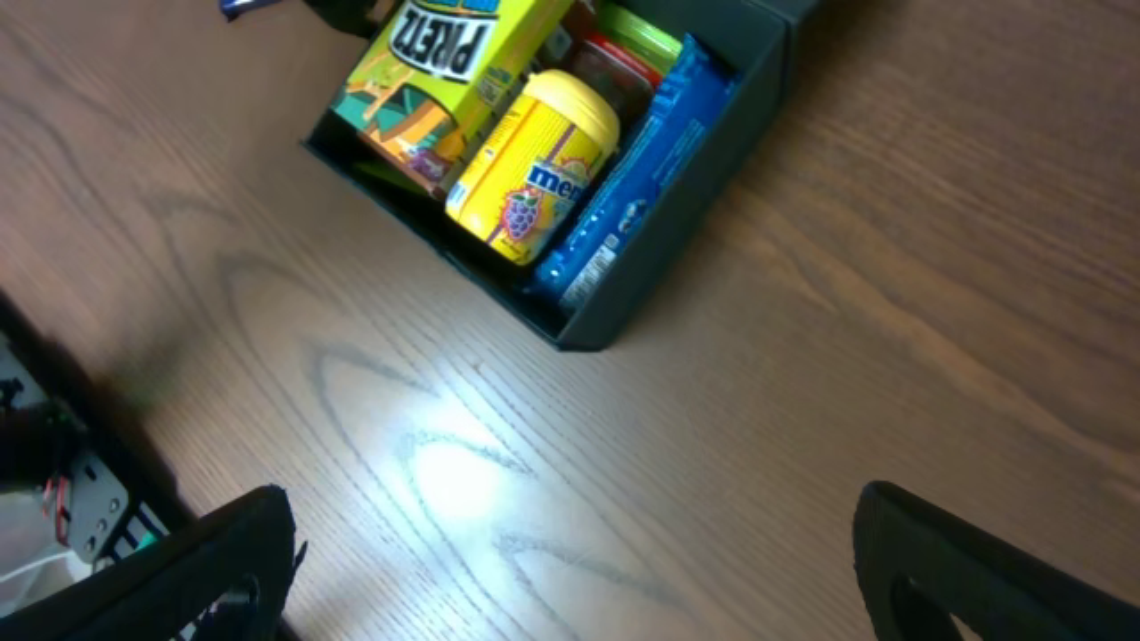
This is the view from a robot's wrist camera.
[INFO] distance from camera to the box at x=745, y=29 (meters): 0.28
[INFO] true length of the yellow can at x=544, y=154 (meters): 0.09
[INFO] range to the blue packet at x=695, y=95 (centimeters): 30
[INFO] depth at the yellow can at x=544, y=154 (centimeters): 28
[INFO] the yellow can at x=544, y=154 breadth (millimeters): 54
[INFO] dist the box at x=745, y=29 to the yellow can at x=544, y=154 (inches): 5
